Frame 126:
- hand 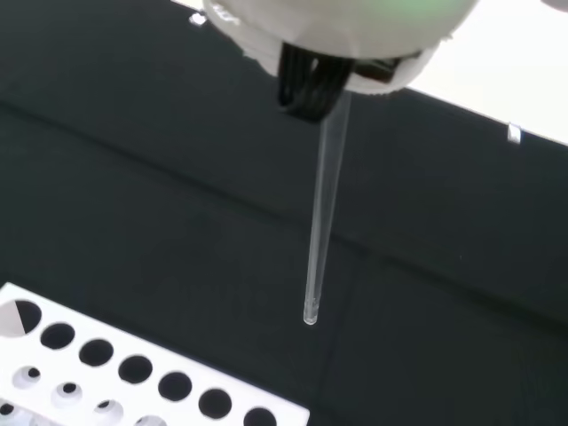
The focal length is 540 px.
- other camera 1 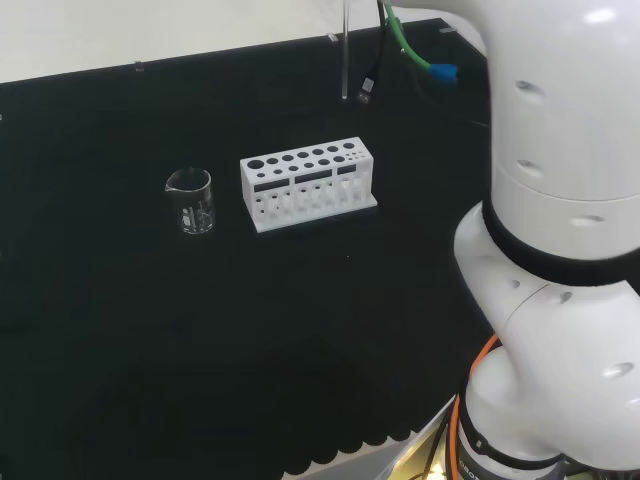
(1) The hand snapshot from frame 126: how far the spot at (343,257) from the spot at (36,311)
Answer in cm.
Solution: about 31 cm
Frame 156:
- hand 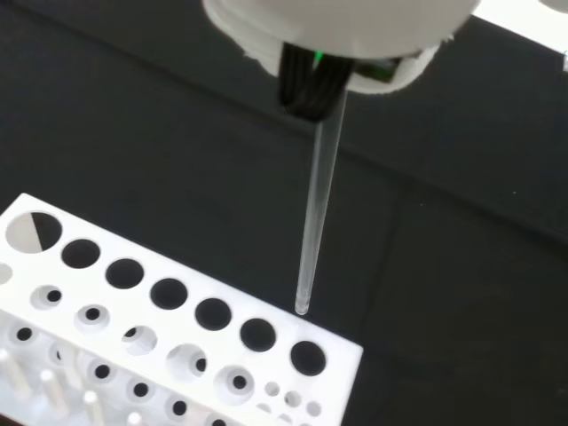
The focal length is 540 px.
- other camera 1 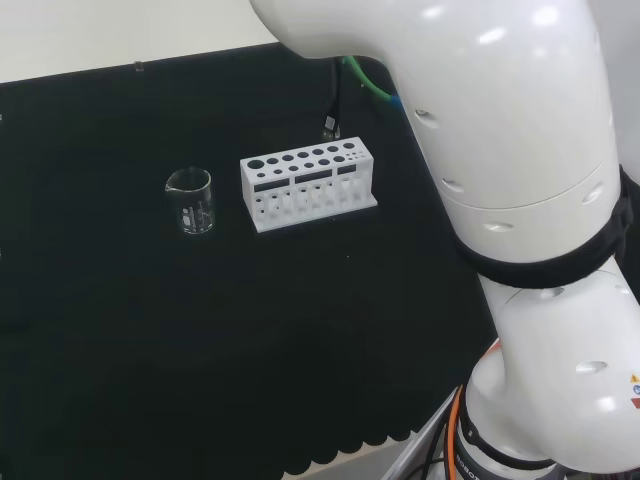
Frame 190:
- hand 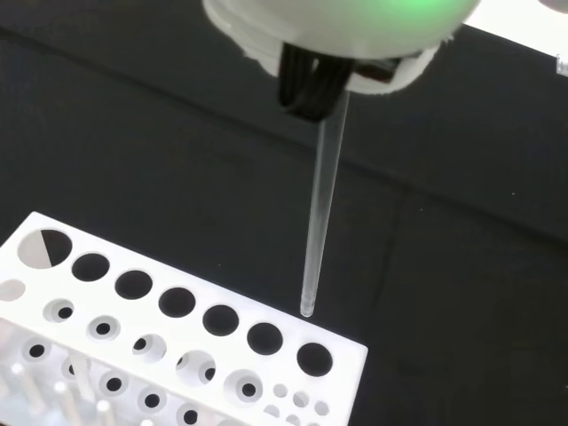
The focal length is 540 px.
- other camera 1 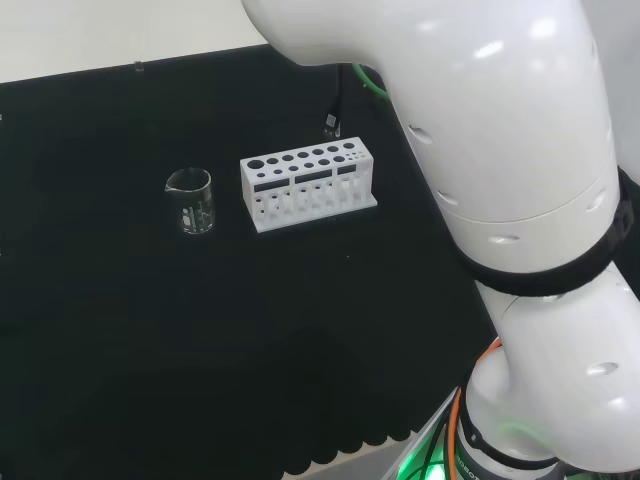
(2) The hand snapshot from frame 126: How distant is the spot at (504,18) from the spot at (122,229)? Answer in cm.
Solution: about 66 cm
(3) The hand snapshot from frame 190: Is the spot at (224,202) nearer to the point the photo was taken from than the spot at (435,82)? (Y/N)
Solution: Y
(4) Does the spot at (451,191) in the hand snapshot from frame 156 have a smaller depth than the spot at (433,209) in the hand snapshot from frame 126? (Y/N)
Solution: Y
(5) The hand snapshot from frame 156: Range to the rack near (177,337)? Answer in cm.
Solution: about 31 cm
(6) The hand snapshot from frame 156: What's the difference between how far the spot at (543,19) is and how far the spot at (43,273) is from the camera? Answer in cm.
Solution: about 46 cm
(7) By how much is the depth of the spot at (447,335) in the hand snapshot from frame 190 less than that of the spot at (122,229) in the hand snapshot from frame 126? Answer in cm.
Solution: 9 cm
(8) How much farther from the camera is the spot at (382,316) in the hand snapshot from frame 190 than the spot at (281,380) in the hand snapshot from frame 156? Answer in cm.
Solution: 15 cm
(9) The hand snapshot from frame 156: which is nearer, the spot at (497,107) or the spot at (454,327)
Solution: the spot at (454,327)
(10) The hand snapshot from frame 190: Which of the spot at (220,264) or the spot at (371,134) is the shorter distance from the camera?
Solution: the spot at (220,264)
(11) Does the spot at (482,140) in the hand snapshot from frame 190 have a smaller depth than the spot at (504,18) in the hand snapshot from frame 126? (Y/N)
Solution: Y
